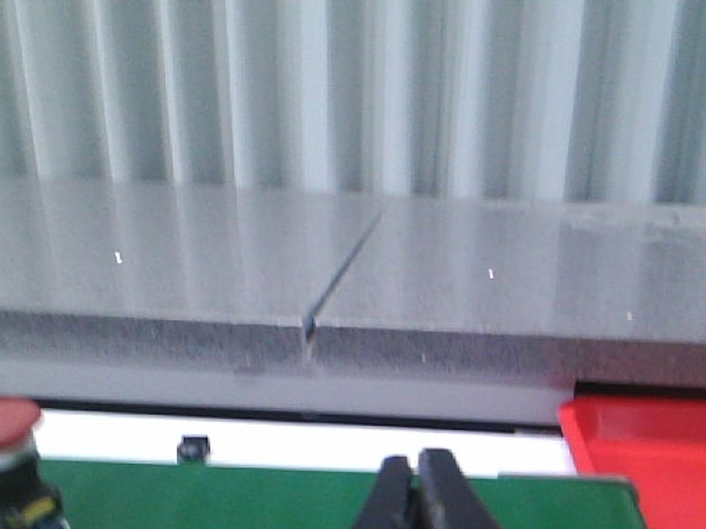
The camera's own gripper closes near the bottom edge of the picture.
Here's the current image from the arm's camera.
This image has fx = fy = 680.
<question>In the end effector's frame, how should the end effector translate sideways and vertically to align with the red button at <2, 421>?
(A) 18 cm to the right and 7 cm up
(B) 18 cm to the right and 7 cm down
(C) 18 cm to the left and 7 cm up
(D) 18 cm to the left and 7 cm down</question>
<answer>D</answer>
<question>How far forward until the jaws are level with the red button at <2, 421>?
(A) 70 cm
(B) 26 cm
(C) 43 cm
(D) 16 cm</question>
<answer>D</answer>
